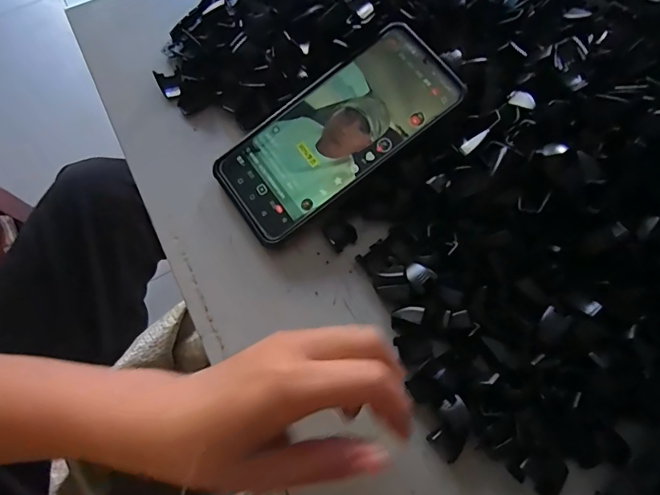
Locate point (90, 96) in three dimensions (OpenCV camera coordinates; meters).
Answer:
(-0.758, -0.476, 1.447)

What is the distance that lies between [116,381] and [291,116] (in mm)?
200

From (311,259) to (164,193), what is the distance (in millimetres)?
118

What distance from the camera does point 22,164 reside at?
5.071 ft

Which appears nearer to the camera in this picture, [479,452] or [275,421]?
[275,421]

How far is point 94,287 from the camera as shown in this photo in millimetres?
473

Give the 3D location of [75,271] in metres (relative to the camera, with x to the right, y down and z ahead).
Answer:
(-0.262, 0.025, 0.468)

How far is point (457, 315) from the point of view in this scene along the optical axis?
11.01 inches

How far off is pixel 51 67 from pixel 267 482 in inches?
61.87

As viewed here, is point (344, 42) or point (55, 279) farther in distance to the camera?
point (55, 279)

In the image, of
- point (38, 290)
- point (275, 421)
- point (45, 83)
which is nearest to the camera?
point (275, 421)

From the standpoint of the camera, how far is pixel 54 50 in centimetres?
133.3

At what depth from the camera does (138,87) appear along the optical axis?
357 millimetres

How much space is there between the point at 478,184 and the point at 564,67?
10.2cm

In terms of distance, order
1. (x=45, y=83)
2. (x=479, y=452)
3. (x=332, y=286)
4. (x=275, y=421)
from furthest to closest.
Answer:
(x=45, y=83), (x=332, y=286), (x=479, y=452), (x=275, y=421)

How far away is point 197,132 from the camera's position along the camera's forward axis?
13.51 inches

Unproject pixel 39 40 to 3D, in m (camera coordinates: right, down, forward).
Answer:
(-0.828, -0.590, 1.311)

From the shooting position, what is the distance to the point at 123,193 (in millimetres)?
476

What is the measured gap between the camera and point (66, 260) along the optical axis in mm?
465

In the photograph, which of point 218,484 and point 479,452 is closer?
point 218,484

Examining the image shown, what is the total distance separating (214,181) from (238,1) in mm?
163

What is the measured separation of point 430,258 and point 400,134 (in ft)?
0.277

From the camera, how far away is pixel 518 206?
27.5 cm
